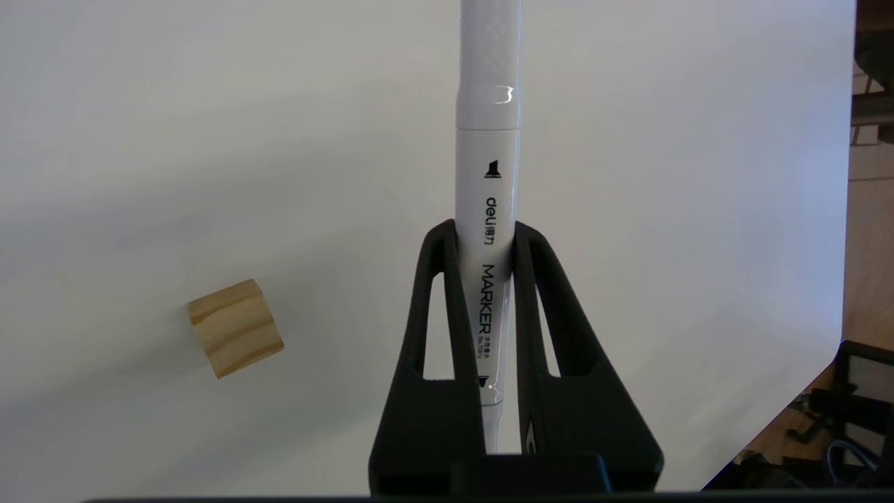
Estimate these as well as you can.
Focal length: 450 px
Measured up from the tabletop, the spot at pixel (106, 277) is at 0 mm.
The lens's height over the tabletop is 199 mm.
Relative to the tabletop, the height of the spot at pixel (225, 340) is 23 mm.
